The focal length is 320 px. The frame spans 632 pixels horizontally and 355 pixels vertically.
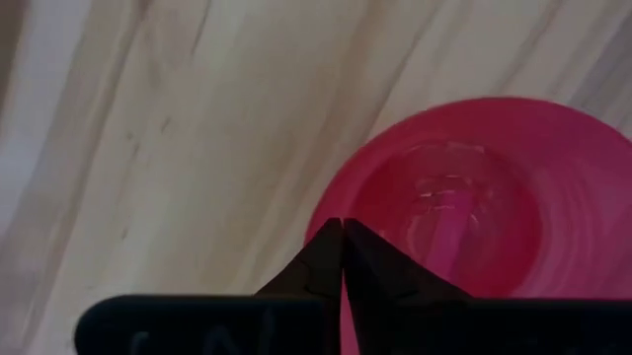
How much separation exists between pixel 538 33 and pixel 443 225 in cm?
8.6

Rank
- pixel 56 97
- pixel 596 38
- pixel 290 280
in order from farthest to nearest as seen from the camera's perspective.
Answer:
pixel 56 97 → pixel 596 38 → pixel 290 280

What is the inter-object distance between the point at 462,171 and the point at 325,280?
9.4 cm

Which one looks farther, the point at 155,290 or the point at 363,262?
the point at 155,290

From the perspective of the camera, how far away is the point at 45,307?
17.4cm

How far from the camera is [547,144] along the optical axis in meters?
0.13

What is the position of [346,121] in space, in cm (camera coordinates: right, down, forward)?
(1.2, -2.6, 14.0)

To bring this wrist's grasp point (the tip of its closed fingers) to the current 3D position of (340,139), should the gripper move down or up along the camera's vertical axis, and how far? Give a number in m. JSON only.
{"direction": "up", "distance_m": 0.037}

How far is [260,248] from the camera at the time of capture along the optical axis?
0.509 ft

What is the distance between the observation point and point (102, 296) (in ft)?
0.56

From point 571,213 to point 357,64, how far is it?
109 millimetres

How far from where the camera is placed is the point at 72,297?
171mm

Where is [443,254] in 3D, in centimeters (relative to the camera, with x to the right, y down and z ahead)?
(5.5, 3.3, 14.1)

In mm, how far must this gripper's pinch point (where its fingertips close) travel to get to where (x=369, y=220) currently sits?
34

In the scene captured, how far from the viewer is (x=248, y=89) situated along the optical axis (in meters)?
0.14

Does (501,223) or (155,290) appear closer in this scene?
(501,223)

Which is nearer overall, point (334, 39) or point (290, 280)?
point (290, 280)

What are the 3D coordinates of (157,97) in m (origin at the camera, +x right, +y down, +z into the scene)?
(-0.074, -0.039, 0.147)

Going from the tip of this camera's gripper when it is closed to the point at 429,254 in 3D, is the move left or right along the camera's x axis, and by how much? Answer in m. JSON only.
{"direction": "right", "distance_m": 0.039}

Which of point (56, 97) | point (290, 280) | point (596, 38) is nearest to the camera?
point (290, 280)

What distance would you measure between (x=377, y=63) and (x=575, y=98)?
8.1 cm

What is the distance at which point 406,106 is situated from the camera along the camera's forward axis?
0.14 metres

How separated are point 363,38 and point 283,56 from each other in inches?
1.37

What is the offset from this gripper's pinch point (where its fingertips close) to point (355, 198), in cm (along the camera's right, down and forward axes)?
(0.6, -1.1, 3.2)

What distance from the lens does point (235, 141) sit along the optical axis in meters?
0.15

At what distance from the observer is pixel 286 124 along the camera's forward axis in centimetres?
14.3

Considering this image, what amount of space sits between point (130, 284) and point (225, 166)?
0.275 ft
